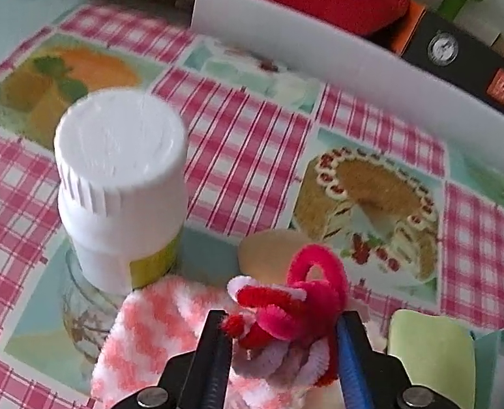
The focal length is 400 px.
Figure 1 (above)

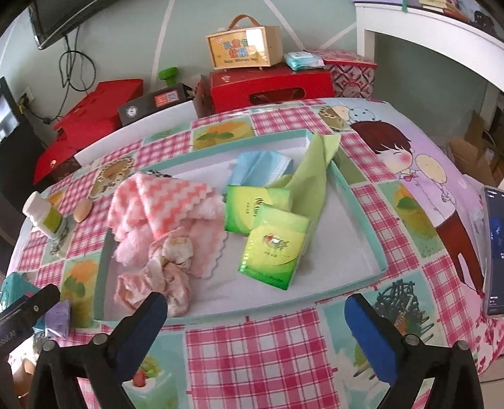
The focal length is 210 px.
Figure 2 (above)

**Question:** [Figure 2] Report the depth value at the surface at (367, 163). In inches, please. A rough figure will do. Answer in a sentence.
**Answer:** The surface at (367, 163) appears at a camera distance of 11 in.

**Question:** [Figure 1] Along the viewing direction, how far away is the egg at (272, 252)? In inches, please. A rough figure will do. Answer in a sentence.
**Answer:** The egg at (272, 252) lies at roughly 9 in from the camera.

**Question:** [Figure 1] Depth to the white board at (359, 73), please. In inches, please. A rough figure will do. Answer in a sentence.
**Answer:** The depth of the white board at (359, 73) is 15 in.

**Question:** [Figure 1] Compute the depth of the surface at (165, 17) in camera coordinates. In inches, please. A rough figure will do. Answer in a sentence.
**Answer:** The range from the camera to the surface at (165, 17) is 20 in.

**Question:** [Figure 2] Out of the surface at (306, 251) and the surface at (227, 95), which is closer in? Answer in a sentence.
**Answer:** Weighing the surface at (306, 251) against the surface at (227, 95) for camera distance, the nearer is the surface at (306, 251).

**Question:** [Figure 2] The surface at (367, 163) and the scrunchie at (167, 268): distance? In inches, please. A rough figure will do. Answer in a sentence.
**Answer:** The surface at (367, 163) and the scrunchie at (167, 268) are 11 in apart.

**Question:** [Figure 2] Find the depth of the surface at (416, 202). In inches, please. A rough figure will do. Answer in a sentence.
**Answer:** In camera coordinates, the surface at (416, 202) has a depth of 8 in.

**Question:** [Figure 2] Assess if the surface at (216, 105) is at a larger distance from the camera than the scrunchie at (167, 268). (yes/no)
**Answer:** yes

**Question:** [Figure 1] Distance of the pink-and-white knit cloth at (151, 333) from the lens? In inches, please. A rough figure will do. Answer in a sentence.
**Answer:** The distance from the camera to the pink-and-white knit cloth at (151, 333) is 7 in.

